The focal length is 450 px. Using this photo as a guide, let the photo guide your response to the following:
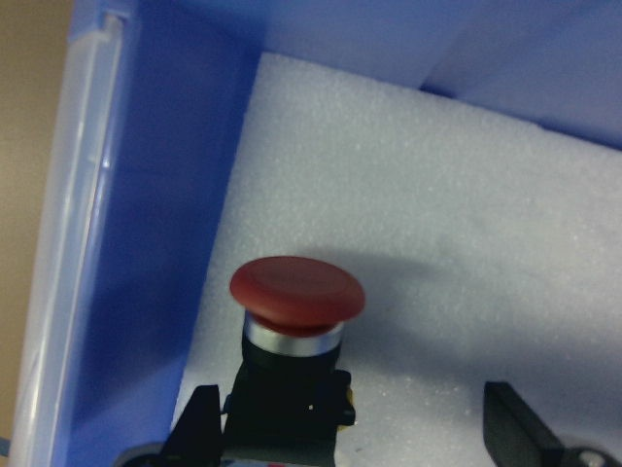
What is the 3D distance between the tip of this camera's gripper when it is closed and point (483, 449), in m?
0.054

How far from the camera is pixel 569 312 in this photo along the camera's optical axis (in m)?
0.152

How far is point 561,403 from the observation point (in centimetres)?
15.7

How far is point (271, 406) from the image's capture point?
0.130 metres

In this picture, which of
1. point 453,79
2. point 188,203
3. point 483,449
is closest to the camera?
point 453,79

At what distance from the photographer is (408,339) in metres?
0.158

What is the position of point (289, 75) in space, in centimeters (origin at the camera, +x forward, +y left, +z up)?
(14.7, 0.8, 5.2)

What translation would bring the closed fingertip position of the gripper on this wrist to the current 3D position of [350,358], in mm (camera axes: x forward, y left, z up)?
(2, -1, 13)

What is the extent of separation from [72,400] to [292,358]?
0.064 m

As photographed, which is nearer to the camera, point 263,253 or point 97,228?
point 97,228

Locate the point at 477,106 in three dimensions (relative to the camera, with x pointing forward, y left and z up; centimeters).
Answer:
(14.1, -5.1, 4.0)

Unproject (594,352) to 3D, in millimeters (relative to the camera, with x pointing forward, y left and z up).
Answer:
(153, -96, -40)

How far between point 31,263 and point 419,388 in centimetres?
16.8

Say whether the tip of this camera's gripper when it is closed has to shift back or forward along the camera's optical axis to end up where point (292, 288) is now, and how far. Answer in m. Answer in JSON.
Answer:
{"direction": "back", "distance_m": 0.031}

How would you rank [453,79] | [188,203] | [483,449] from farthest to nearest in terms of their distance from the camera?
[483,449] → [188,203] → [453,79]

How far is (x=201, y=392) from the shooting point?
14.1 centimetres

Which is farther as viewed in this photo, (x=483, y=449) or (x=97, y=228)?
(x=483, y=449)

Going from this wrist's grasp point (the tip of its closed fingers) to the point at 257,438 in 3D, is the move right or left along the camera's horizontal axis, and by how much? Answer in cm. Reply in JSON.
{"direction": "left", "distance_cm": 2.8}

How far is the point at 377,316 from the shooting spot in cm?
15.8

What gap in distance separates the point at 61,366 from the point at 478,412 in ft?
0.450

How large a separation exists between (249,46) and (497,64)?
0.257ft

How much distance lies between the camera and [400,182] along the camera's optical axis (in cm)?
14.9

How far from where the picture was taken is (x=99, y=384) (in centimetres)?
13.5

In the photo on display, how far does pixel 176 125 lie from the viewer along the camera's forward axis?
0.426 ft

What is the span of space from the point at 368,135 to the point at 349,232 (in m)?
0.033

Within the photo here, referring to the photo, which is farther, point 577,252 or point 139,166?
point 577,252

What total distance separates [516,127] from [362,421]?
115mm
